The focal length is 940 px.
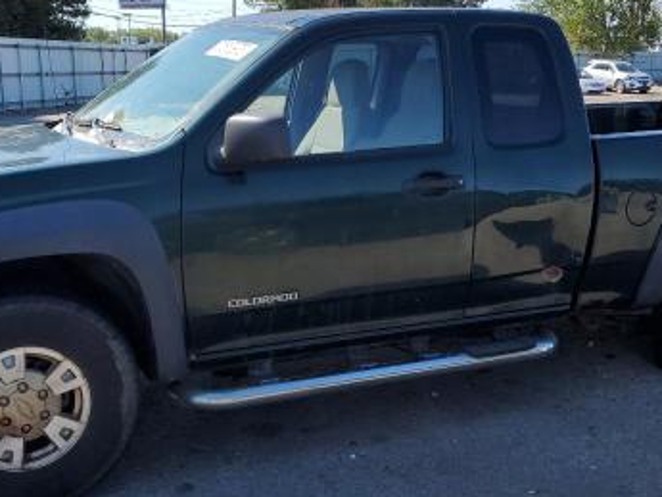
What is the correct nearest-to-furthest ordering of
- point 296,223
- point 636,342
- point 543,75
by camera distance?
1. point 296,223
2. point 543,75
3. point 636,342

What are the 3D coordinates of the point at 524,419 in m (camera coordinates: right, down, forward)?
(0.95, 0.84, 4.63)

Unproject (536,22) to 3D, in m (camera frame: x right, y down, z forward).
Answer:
(0.99, -1.10, 4.58)

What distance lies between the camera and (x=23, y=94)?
1220 inches

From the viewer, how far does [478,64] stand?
4.36 m

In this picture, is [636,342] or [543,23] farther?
[636,342]

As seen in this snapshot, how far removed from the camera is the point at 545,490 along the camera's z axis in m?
3.89

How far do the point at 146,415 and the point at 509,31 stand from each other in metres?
2.56

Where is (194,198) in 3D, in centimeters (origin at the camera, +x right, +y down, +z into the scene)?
(-53, -20, 366)

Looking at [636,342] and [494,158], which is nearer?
[494,158]

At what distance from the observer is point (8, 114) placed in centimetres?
2922

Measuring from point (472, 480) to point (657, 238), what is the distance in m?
1.64

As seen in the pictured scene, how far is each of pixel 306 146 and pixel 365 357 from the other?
1.06m

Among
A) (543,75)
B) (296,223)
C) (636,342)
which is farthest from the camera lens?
(636,342)

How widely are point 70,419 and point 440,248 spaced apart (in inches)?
67.9

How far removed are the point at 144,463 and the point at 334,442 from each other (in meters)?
0.87

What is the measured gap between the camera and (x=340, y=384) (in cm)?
397

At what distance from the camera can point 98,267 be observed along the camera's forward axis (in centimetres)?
369

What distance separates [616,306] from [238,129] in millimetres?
2333

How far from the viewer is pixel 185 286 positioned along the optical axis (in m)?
3.71

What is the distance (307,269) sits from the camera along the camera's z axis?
390cm

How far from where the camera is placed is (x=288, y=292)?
3900 millimetres
